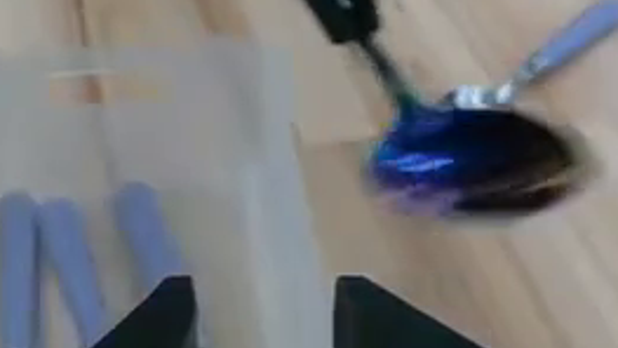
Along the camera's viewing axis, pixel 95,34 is 17.2 inches out.
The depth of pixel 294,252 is 13.7 inches.
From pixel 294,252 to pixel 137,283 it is 2.8 inches.
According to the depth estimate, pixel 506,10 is 18.6 inches from the camera.
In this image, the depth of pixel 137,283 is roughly 13.0 inches.
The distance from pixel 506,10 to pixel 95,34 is 9.6 inches.
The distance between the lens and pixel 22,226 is 13.2 inches.
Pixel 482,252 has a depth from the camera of 14.1 inches.
